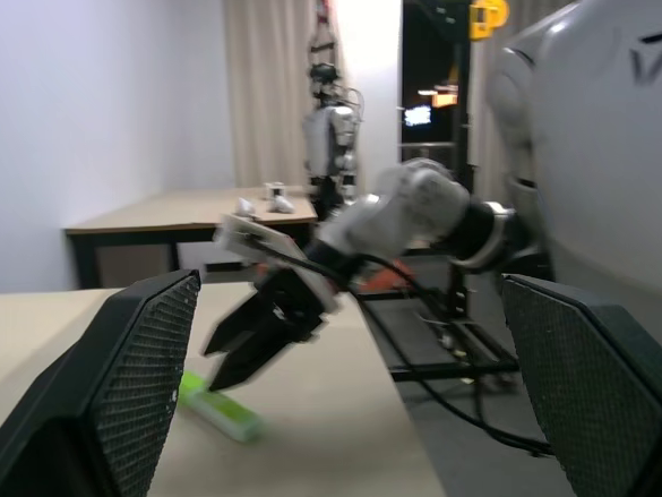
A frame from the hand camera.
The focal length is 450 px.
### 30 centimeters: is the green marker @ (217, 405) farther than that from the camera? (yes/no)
yes

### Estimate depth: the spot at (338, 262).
approximately 36.7 centimeters

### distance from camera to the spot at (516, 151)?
approximately 36.7 centimeters

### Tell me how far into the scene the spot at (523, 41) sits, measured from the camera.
approximately 34.2 centimeters

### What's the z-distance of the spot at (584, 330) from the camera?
approximately 7.3 centimeters

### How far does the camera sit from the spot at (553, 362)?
approximately 8.2 centimeters

